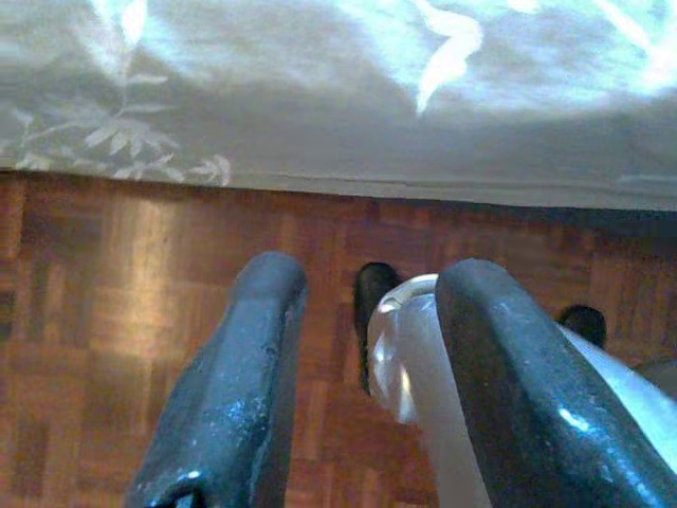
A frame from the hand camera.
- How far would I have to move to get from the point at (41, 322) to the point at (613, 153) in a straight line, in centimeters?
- 78.7 cm
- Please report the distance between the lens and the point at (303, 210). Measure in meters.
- 0.641 m
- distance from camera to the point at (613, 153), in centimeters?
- 26.8 cm
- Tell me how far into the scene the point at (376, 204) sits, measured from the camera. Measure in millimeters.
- 640 mm
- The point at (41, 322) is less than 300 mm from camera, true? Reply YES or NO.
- NO
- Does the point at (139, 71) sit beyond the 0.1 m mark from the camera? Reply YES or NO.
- YES
